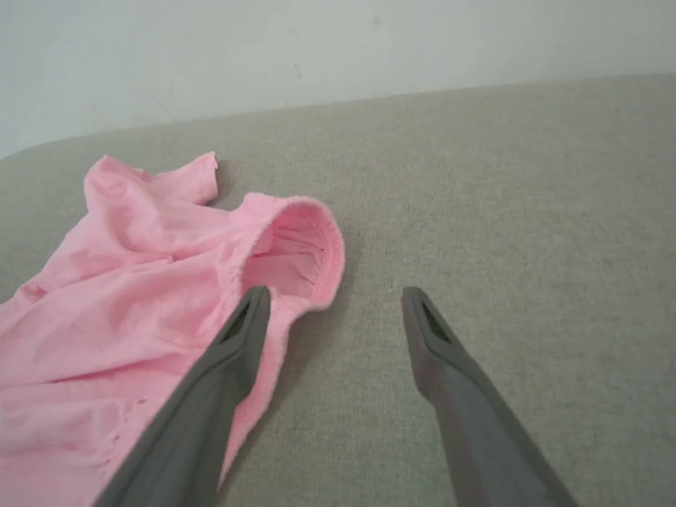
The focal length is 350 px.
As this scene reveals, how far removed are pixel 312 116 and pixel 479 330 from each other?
0.981ft

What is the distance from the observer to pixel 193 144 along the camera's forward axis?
1.271ft

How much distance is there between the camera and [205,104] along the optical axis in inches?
23.40

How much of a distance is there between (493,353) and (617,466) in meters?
0.06

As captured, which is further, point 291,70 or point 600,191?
point 291,70

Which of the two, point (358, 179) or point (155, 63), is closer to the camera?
point (358, 179)

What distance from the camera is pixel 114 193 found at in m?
0.25

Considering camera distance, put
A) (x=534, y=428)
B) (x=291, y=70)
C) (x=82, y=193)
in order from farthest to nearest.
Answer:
(x=291, y=70) → (x=82, y=193) → (x=534, y=428)

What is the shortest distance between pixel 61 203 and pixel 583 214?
0.46m

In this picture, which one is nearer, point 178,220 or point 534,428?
point 534,428

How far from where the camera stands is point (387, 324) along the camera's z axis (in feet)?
0.64

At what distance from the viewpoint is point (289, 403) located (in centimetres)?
18.0

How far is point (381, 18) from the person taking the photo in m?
0.45

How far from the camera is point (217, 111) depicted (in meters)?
0.60

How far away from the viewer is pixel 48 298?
0.22m

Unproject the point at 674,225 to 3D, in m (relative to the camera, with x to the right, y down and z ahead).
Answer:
(0.202, -0.017, 0.202)

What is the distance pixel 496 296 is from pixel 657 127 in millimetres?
229

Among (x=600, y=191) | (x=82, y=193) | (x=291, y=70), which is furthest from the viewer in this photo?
(x=291, y=70)

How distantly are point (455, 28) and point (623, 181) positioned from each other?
0.32 meters

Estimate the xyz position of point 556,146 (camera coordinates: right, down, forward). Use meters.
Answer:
(0.173, -0.084, 0.272)

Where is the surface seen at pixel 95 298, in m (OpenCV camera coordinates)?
(-0.142, 0.026, 0.200)

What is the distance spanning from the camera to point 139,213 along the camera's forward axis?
9.65 inches

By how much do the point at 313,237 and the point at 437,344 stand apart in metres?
0.14
